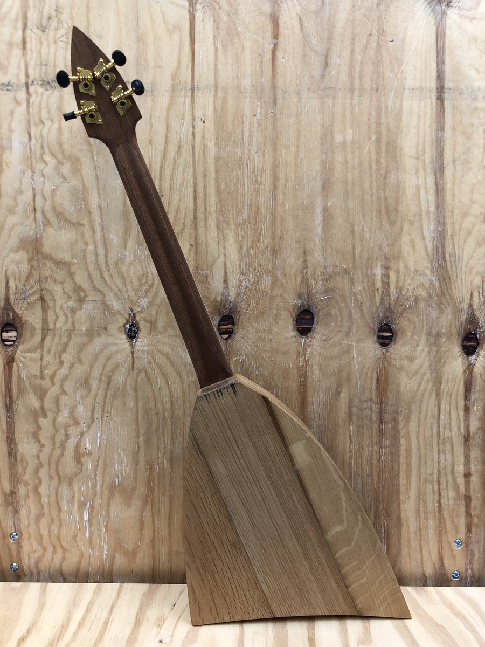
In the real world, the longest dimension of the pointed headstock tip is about 137 mm.
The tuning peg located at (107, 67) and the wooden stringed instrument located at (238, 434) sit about 427 mm from each other.
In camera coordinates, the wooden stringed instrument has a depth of 670 mm.
